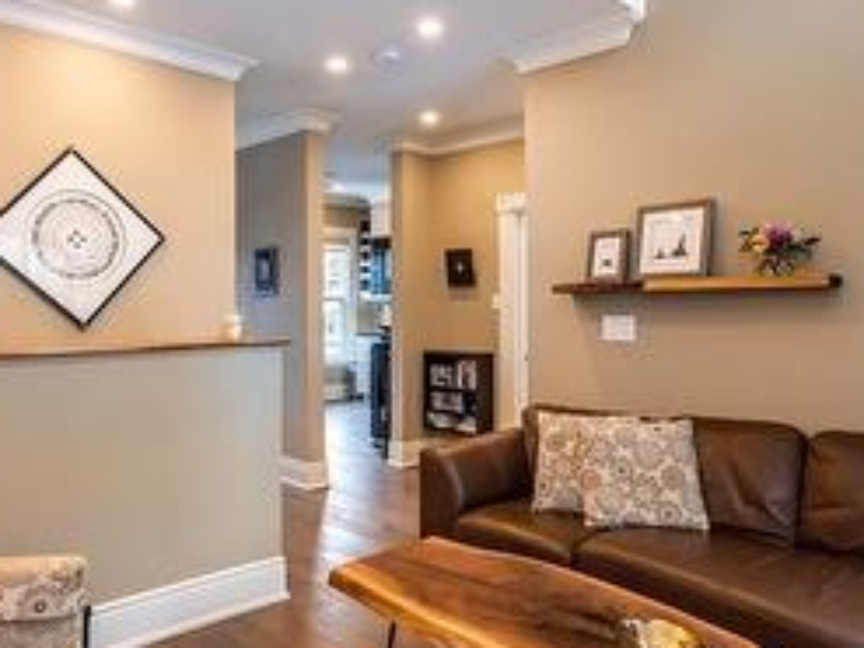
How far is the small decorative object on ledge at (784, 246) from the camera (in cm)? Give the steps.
Edges: (739, 244), (820, 244)
Real size ≈ 32.8 cm
Size in pixels = 820 - 739 = 81 px
Focal length ≈ 750 px
Distance from the camera = focal length × real size / size in pixels = 750 × 32.8 / 81 = 303.7 cm
